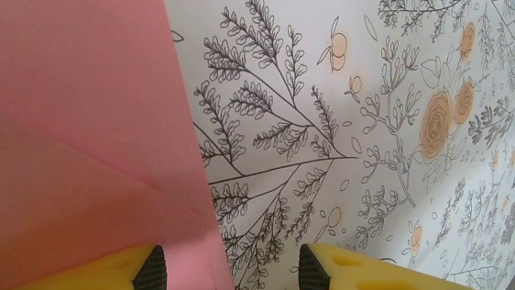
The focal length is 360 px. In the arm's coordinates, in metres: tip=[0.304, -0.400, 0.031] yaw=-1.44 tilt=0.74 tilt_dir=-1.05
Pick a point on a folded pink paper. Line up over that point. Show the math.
Folded pink paper: at (57, 137)
Spot straight below the gripper: (202, 240)
Error right in the picture ≈ -0.036 m
Error up in the picture ≈ 0.037 m
Picture right, in the arm's axes = (cos(yaw), sin(yaw)) = (cos(-1.44), sin(-1.44)) = (0.130, -0.991)
Picture up, in the arm's axes = (-sin(yaw), cos(yaw)) = (0.991, 0.130)
Move = error right × picture right + error up × picture up = -0.036 × (0.130, -0.991) + 0.037 × (0.991, 0.130) = (0.032, 0.040) m
New position = tip + move = (0.304, -0.400) + (0.032, 0.040) = (0.336, -0.360) m
Length of the move = √(0.032² + 0.040²) = 0.051 m
Lined up before the move (within 0.02 m)? 0.051 ≥ 0.02, so no
